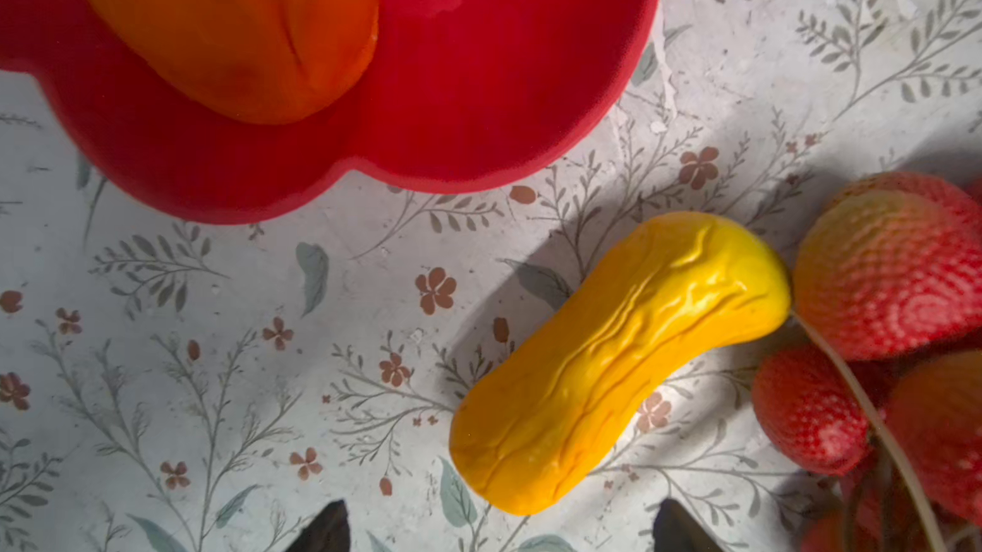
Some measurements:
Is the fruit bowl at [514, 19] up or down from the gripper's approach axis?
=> up
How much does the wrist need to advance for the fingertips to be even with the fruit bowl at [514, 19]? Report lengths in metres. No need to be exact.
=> 0.09 metres
